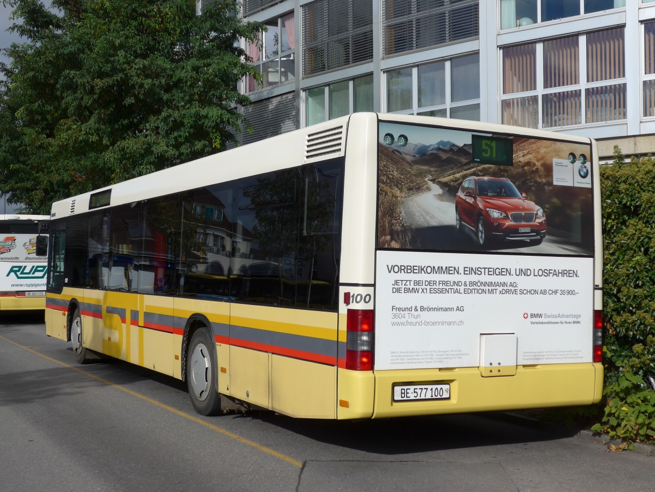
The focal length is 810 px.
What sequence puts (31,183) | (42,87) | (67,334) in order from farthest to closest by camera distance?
(31,183), (42,87), (67,334)

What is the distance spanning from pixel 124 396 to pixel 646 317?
21.2ft

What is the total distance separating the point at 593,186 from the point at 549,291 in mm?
1160

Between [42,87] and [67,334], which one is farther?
[42,87]

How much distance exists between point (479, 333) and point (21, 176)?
110 feet

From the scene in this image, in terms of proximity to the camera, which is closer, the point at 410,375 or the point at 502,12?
the point at 410,375

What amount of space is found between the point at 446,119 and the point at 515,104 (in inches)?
551

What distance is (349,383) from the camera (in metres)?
6.38

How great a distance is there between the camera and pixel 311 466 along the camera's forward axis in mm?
6723

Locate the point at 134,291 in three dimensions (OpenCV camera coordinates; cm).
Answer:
(-269, 63, 1126)

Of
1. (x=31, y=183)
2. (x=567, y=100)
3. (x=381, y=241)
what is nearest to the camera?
(x=381, y=241)

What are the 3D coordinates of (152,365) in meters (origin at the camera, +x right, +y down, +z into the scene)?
(-2.31, 1.57, 10.62)

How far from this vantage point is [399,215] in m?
6.61

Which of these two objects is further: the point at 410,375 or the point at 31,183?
the point at 31,183

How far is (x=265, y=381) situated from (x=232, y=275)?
4.33 feet

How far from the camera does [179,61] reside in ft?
73.9

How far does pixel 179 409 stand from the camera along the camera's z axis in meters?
9.49

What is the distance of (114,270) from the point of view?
478 inches

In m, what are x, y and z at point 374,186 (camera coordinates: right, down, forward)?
(0.37, -0.47, 6.48)

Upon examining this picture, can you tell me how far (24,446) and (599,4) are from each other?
16226mm

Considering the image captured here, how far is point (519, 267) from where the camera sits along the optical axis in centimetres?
714

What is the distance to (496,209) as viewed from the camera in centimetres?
700

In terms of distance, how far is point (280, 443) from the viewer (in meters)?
7.68
